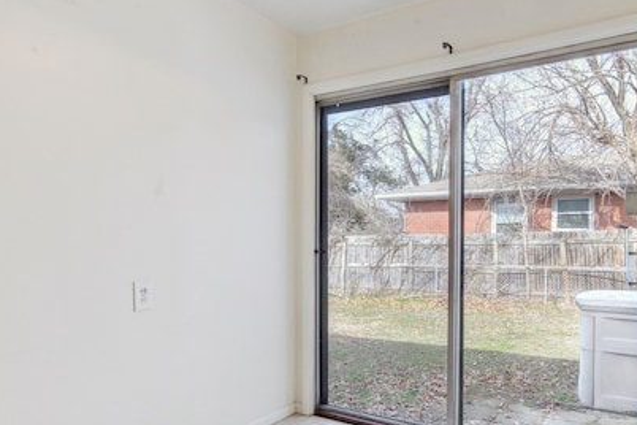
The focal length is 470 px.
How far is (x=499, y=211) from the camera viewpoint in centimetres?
248

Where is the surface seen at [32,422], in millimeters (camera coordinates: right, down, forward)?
(-1076, 792, 1757)

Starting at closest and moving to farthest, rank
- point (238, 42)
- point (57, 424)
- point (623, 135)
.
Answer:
1. point (57, 424)
2. point (623, 135)
3. point (238, 42)

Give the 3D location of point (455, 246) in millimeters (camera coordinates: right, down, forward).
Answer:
(748, 189, 2571)

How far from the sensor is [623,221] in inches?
85.6

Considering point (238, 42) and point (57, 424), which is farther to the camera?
point (238, 42)

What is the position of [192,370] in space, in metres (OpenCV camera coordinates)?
(-0.64, 0.80, 2.38)

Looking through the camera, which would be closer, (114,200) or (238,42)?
(114,200)

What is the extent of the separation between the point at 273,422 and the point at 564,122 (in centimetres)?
234

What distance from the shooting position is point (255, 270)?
281 centimetres

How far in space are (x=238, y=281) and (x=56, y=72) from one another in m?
1.36

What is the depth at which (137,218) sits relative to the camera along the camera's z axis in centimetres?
215

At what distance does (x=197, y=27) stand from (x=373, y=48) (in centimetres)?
102

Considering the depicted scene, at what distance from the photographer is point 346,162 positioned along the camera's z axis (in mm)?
3060

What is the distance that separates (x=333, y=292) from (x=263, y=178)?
2.85ft

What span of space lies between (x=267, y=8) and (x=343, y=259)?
5.14 feet

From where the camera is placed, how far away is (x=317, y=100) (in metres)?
3.13

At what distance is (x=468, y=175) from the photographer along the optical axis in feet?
8.43

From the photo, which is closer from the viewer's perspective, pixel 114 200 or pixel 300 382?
pixel 114 200

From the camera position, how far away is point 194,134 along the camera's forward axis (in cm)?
243

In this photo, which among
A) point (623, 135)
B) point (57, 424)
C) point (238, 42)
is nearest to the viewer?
point (57, 424)

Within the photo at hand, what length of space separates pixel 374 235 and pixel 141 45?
1635 millimetres

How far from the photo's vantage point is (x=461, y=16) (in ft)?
8.36
